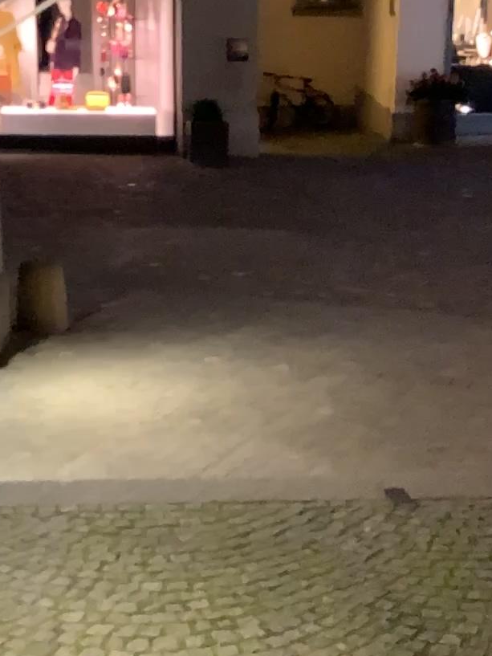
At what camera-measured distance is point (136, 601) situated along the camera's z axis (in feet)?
10.4

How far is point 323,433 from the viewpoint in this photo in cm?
457

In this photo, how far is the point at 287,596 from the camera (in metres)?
3.23

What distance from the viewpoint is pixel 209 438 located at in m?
4.47

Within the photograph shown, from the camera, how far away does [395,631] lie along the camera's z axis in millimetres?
3023
